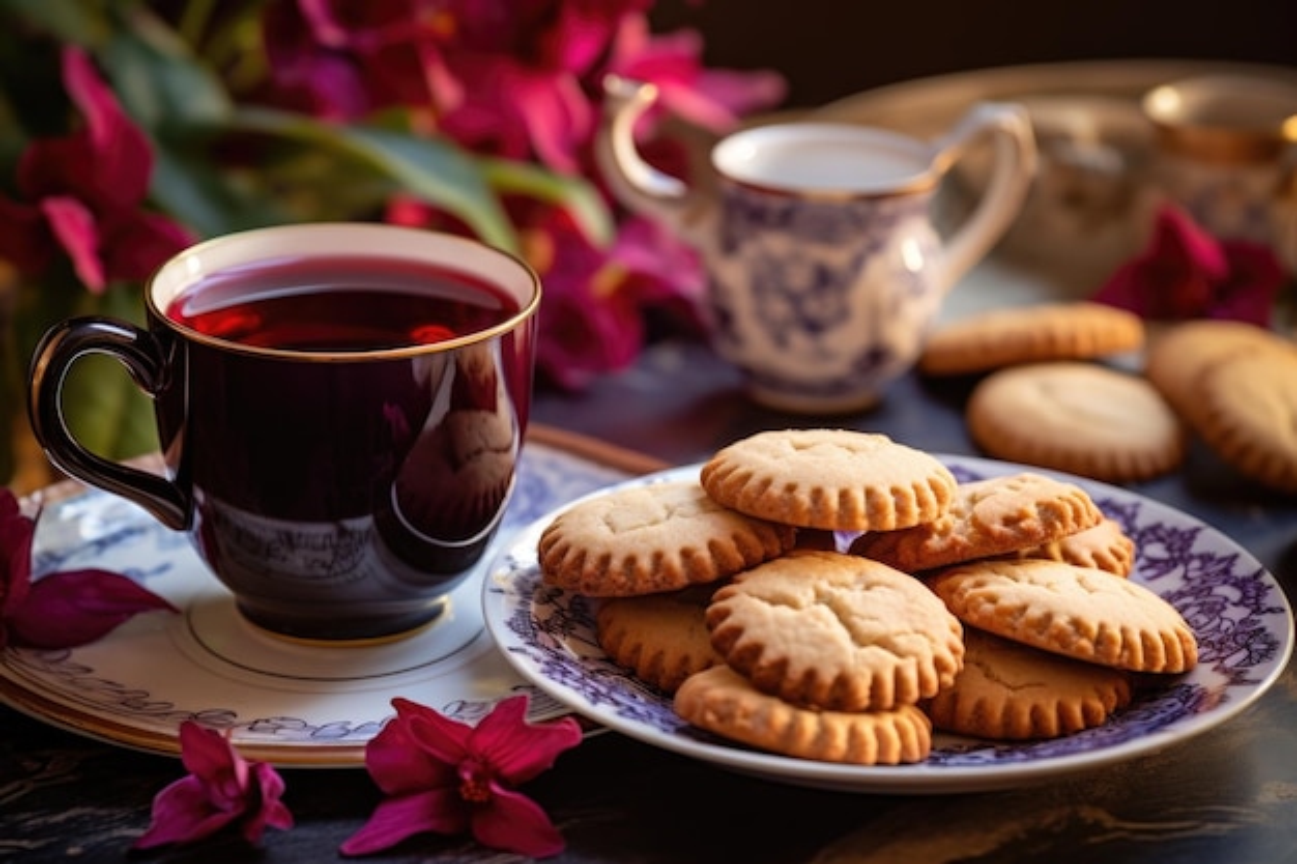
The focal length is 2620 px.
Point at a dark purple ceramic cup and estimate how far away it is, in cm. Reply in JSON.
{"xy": [320, 415], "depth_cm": 56.4}
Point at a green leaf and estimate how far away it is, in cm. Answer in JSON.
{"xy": [400, 166], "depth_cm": 77.1}
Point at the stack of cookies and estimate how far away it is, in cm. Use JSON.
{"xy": [862, 597], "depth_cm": 54.9}
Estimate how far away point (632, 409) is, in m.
0.801
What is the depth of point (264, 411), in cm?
56.5
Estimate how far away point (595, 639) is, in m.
0.586
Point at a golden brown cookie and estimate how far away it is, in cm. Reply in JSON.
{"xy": [653, 541], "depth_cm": 56.6}
